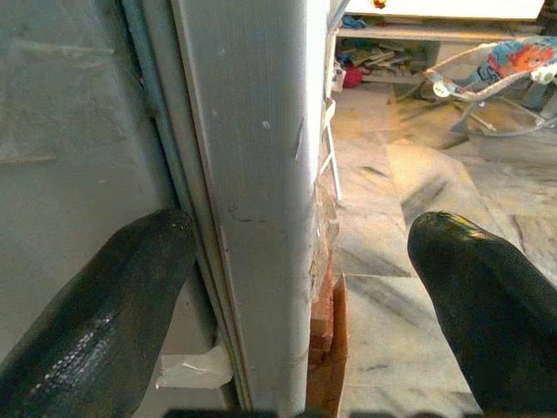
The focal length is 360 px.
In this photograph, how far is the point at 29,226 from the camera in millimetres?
103

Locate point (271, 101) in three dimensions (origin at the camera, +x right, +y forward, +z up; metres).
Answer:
(-0.002, 0.080, 0.025)

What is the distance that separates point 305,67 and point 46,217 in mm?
83

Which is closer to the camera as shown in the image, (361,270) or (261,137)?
(261,137)

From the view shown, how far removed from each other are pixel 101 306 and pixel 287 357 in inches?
4.54

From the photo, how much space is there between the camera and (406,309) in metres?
0.95

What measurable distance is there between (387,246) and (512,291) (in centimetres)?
108.5

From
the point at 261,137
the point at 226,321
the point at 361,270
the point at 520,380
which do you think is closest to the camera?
the point at 520,380

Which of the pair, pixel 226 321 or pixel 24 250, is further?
pixel 226 321

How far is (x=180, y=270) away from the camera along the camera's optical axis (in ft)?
0.32

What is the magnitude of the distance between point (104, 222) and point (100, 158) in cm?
2.4

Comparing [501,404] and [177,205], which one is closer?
[501,404]

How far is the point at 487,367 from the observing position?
71mm

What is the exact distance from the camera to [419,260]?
9.9 centimetres

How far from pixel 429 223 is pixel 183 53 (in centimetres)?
7.3

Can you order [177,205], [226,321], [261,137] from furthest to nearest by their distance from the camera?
[226,321] > [177,205] > [261,137]

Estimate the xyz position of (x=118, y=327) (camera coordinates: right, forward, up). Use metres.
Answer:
(-0.028, 0.062, -0.021)

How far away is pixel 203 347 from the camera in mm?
157

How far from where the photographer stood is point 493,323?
6.8 centimetres

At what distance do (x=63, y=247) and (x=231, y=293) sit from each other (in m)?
0.06

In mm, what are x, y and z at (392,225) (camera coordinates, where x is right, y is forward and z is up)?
(372, 1176, -50)

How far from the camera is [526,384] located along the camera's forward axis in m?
0.06

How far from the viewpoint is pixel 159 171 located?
97 mm
